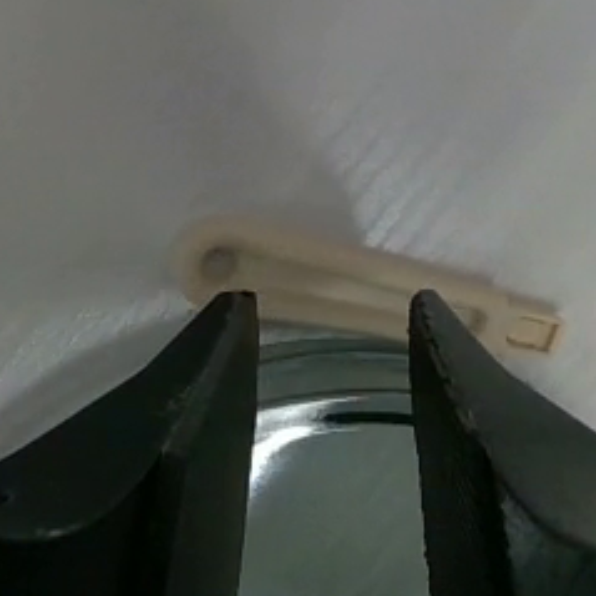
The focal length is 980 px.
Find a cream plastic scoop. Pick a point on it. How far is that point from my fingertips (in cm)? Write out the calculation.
Where the fingertips would meet: pixel (325, 316), depth ≈ 14.9 cm
Cream plastic scoop: pixel (310, 283), depth ≈ 15.9 cm
Ahead = object depth − fingertip depth = 15.9 − 14.9 = 1.0 cm
Right of the fingertips ≈ -0.2 cm
Down from the fingertips ≈ -0.4 cm
Total distance = √(ahead² + right² + down²) = √(1.0² + (-0.2)² + (-0.4)²) = 1.1 cm
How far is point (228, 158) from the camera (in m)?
0.152
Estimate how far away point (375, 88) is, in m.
0.155
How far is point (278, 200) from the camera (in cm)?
15.6
